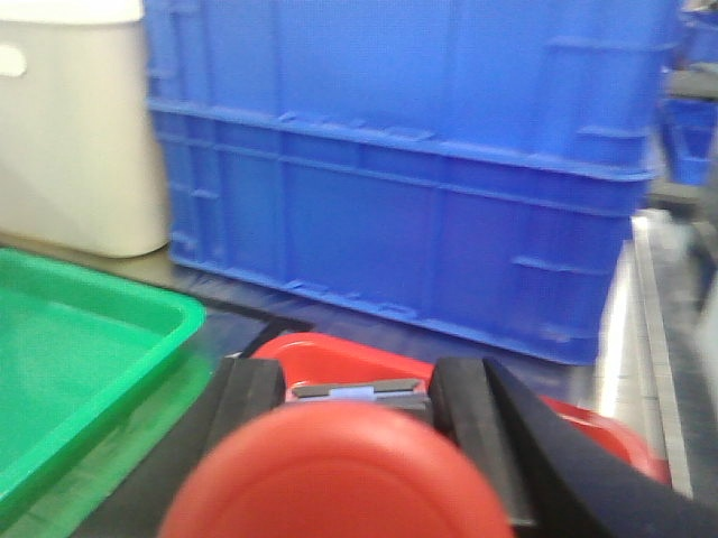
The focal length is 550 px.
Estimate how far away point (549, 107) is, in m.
0.370
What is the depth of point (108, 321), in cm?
46.6
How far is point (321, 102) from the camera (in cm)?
43.3
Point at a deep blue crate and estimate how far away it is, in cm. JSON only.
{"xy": [557, 77], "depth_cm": 36.1}
